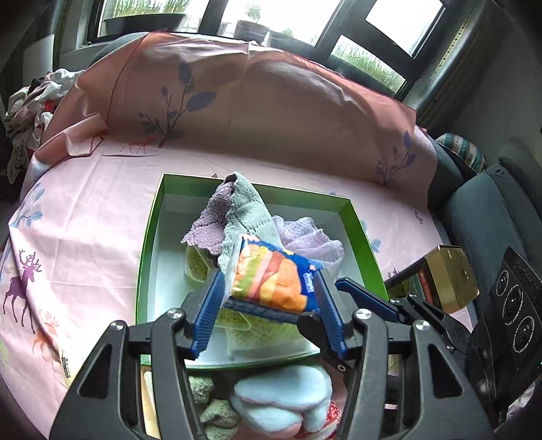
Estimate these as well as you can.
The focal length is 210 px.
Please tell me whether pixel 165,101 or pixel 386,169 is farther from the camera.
Pixel 386,169 is further.
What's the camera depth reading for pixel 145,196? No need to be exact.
That's 267 mm.
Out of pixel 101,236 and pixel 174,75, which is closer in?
I'd say pixel 101,236.
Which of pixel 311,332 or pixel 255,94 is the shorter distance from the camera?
Pixel 311,332, it seems.
